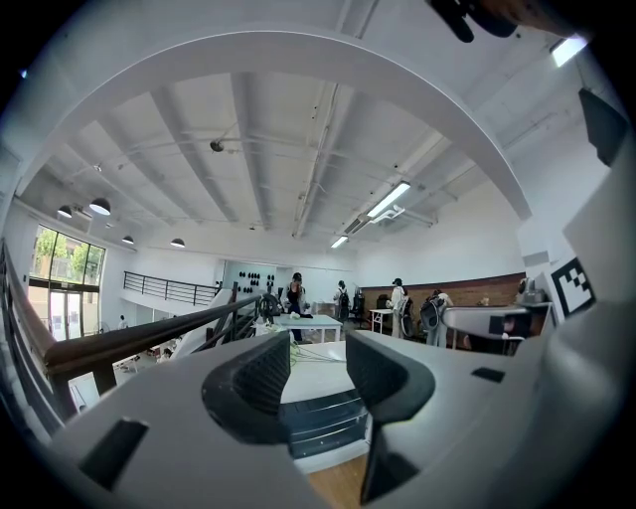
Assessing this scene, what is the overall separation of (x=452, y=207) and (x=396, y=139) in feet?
6.647

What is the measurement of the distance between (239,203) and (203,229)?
246.4cm

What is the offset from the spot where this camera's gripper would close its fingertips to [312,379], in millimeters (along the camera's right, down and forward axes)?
(-16, 229, 174)

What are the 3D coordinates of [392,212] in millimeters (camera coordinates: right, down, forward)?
(1564, -899, 2815)

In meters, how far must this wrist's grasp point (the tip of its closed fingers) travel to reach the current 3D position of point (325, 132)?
2.533

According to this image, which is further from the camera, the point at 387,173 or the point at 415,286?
the point at 415,286

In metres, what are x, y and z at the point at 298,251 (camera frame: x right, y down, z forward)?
(-0.721, -0.201, 6.161)

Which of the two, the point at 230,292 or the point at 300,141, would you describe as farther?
the point at 230,292

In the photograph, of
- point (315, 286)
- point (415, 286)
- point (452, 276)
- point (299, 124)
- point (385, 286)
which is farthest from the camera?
point (315, 286)

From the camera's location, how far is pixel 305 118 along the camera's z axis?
1.797m

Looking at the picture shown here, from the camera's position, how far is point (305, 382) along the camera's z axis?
273 mm

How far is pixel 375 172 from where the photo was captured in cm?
265.4

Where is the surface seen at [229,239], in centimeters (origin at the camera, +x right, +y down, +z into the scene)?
(-355.8, -68.9, 560.5)

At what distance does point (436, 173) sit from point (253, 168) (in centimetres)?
372.0

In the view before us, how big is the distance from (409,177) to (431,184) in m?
0.797

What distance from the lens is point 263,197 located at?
13.286ft

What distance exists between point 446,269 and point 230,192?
235.00 inches

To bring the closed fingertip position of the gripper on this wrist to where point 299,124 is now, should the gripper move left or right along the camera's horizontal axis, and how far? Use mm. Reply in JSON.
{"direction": "left", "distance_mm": 266}

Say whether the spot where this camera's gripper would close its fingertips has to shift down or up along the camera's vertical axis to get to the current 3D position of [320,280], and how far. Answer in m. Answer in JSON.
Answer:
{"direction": "down", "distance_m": 0.982}

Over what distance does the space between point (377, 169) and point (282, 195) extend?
2.508 m

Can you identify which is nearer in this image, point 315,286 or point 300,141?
point 300,141

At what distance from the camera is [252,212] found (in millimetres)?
4930

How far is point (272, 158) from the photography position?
8.716 ft

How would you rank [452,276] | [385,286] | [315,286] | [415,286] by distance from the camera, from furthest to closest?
[315,286] → [385,286] → [415,286] → [452,276]

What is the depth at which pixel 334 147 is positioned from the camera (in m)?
2.261

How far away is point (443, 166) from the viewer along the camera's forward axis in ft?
6.395

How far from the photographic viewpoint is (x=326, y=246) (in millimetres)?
6371
